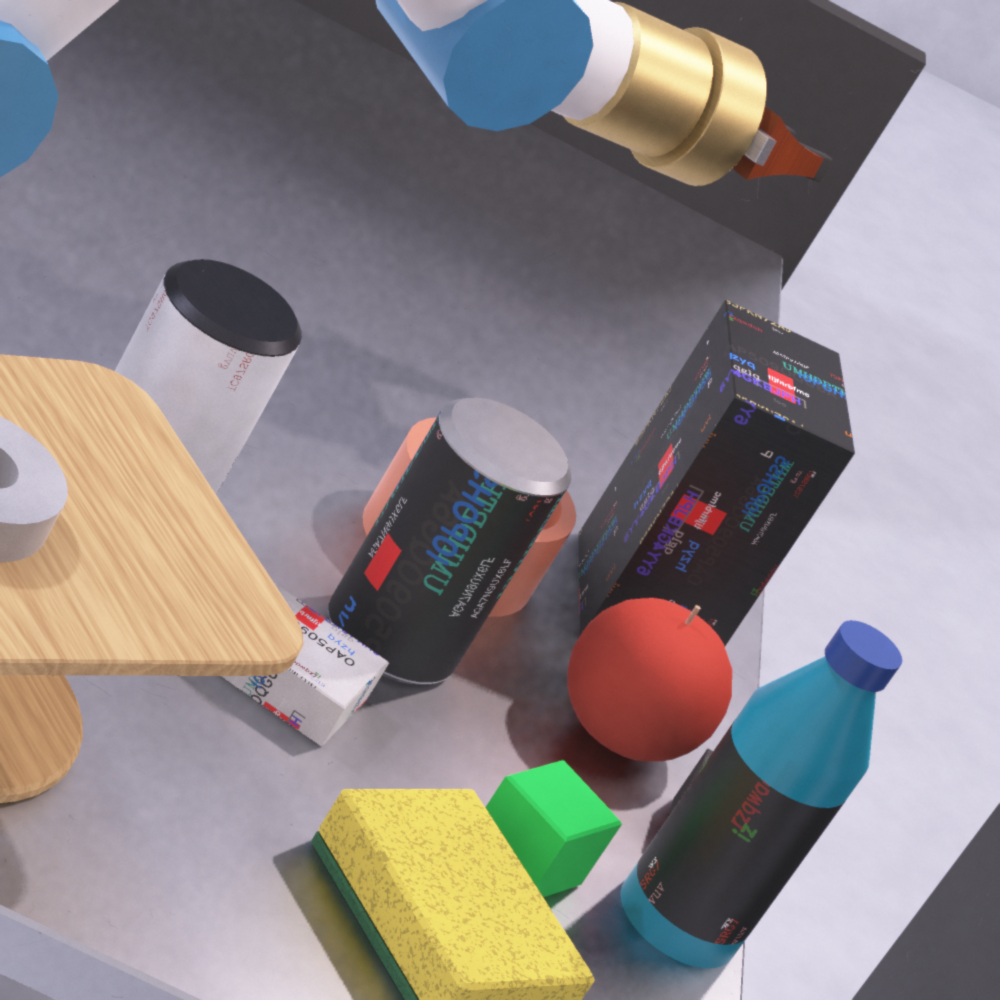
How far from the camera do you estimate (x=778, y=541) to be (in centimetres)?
152.7

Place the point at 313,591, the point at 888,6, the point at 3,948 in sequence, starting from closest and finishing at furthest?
the point at 3,948
the point at 313,591
the point at 888,6

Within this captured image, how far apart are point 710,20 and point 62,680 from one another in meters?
0.824

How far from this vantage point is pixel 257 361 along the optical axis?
1.380 m

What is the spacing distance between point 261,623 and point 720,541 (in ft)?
1.145

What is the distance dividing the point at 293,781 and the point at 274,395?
30.4cm

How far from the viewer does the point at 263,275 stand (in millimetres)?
1697

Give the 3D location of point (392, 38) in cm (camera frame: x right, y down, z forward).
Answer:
(-6.8, -29.0, 201.0)

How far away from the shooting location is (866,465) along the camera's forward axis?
355.5 centimetres

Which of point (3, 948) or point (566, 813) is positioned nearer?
point (3, 948)

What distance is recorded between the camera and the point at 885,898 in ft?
9.388

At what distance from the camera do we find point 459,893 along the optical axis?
1.292 metres

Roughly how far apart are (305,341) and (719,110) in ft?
0.831

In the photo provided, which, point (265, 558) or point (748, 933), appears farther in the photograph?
point (265, 558)

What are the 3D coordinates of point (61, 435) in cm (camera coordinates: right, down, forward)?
(-17.5, -2.6, 127.8)

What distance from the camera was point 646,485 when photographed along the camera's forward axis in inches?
61.41

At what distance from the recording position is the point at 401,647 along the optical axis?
1.436 meters
